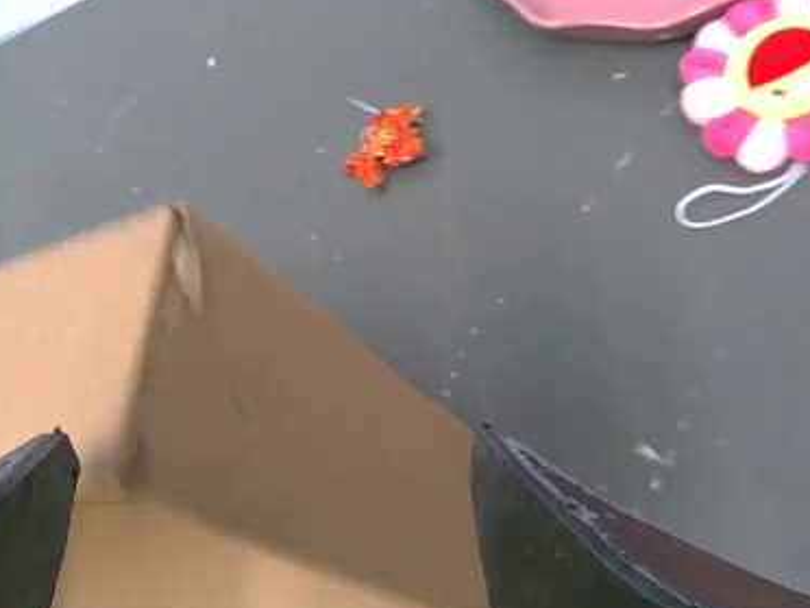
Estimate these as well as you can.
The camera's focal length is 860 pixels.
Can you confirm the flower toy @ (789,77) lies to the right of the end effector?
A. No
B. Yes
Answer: B
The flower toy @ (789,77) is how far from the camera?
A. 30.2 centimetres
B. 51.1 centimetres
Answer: A
